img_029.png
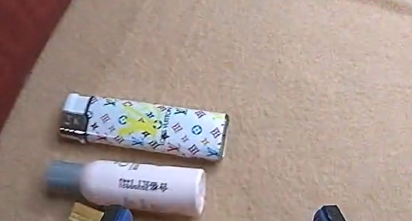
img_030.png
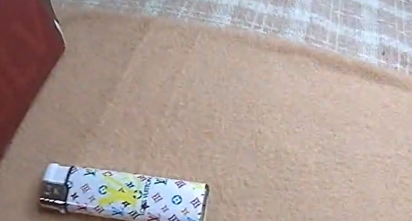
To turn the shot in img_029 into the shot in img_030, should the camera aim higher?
yes

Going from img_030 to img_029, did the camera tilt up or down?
down

